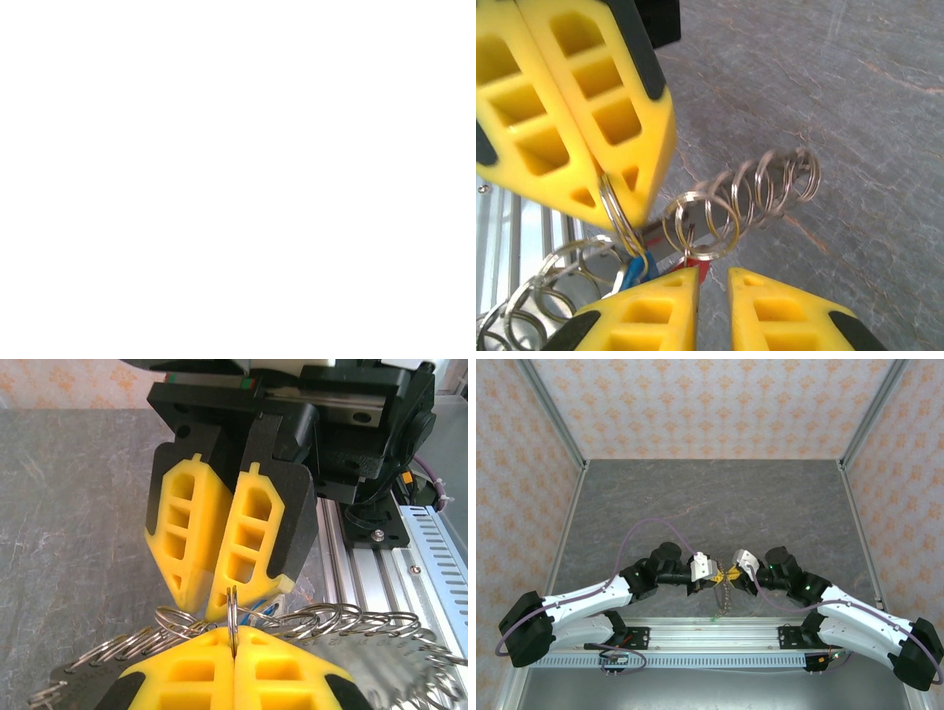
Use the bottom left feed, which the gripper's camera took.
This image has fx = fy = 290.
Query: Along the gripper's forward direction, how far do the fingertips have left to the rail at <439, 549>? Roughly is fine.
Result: 8 inches
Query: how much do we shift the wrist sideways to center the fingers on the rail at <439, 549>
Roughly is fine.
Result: 9 inches right
